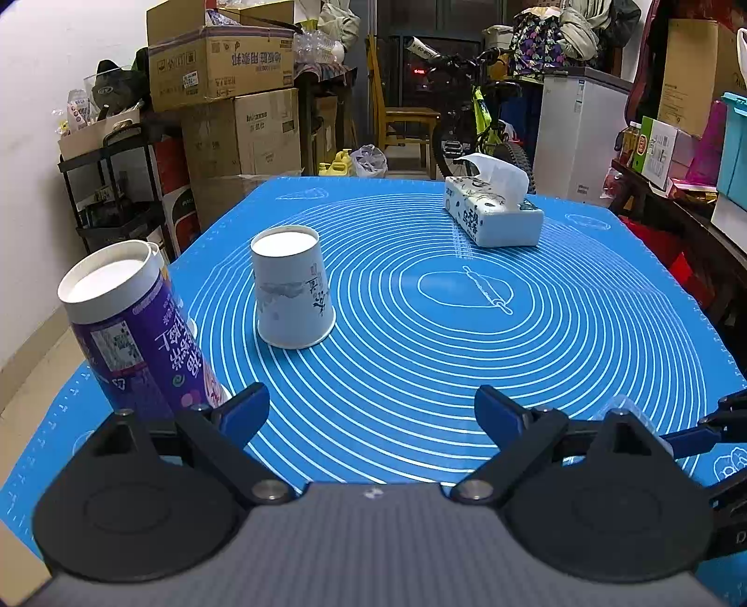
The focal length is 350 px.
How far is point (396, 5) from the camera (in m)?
2.198
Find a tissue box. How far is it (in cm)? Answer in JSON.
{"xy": [493, 213], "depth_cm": 37.6}
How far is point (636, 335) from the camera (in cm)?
27.5
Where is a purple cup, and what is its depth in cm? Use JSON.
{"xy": [136, 336], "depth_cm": 13.0}
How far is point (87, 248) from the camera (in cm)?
93.5
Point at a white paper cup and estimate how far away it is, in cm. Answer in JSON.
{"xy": [292, 292], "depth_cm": 24.2}
